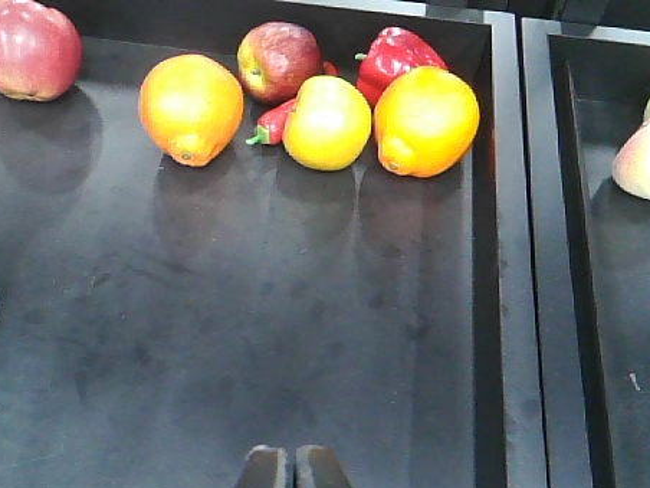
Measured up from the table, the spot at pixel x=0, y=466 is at 0.0 cm.
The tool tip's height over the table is 35.1 cm.
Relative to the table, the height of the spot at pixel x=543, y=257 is 6.4 cm.
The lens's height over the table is 46.6 cm.
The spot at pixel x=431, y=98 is 8.1 cm above the table.
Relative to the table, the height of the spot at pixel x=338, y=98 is 7.4 cm.
